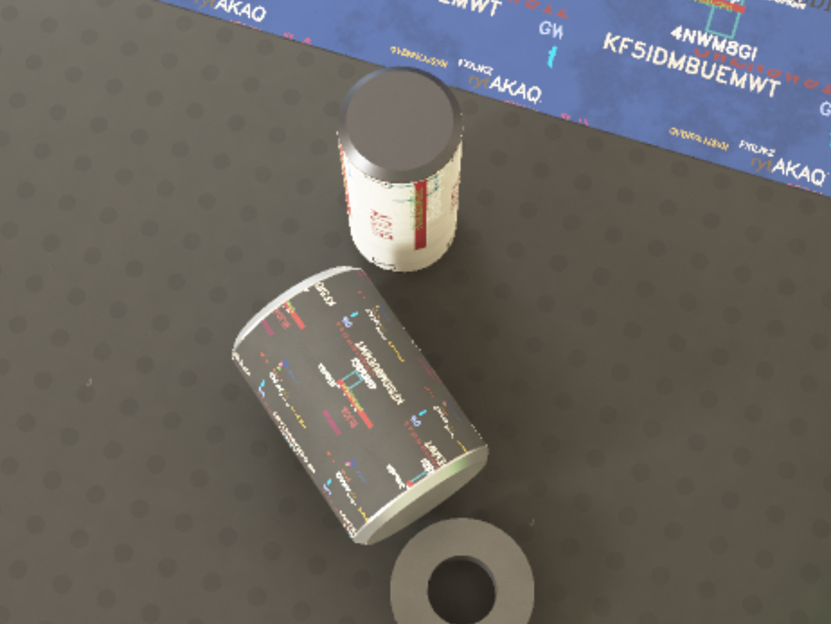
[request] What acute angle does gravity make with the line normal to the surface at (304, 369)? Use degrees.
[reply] 23
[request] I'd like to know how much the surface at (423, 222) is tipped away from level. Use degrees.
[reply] 90
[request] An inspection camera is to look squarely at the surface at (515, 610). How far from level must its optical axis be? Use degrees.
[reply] 90
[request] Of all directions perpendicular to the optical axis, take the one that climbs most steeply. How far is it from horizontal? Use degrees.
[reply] 16
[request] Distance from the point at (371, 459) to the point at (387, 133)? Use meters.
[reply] 0.14
